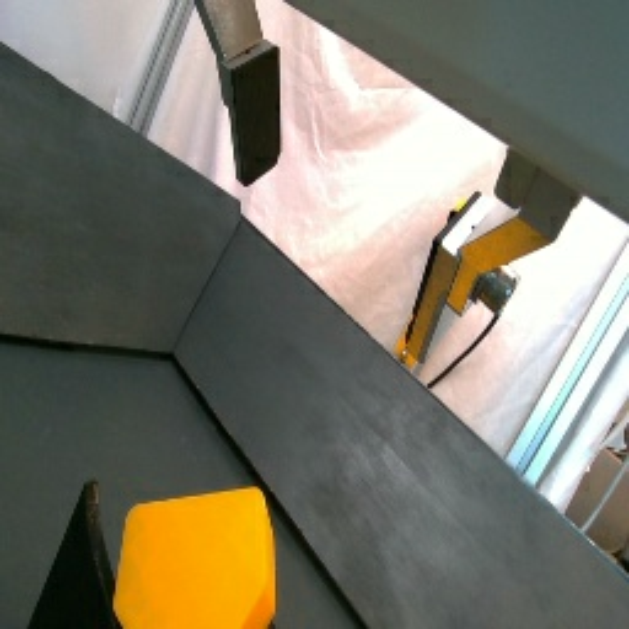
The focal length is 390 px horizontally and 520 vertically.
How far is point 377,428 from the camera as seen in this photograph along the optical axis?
1.417 feet

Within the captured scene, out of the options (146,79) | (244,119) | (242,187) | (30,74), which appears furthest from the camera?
(146,79)

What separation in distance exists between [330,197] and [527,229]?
61.5 centimetres

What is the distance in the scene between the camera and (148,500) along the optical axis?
304 millimetres

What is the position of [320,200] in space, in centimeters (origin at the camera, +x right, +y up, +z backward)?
(2.5, 15.9, -69.7)

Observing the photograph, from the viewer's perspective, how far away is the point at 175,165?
51.8cm

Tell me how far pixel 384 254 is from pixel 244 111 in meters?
0.478

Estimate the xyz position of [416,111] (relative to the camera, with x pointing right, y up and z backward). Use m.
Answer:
(0.182, 0.256, -0.636)

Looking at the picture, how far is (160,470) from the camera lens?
0.337 metres

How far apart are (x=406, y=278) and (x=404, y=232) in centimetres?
5.5

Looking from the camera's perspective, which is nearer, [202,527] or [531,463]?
[202,527]

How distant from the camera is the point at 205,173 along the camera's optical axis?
2.812ft

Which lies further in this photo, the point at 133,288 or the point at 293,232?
the point at 293,232

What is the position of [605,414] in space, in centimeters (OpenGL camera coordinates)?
(33.7, -8.2, -43.0)

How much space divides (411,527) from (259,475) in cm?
15.8

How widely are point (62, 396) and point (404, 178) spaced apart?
1.678 feet

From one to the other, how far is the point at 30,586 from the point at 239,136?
21.8 centimetres

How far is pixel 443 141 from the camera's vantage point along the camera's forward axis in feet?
1.948

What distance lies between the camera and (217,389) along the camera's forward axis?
1.494 ft

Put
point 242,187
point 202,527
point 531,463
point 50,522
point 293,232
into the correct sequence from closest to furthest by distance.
1. point 202,527
2. point 50,522
3. point 531,463
4. point 293,232
5. point 242,187

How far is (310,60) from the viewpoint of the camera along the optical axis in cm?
74.4

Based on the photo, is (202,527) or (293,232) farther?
(293,232)

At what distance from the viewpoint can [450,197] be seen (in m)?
0.557
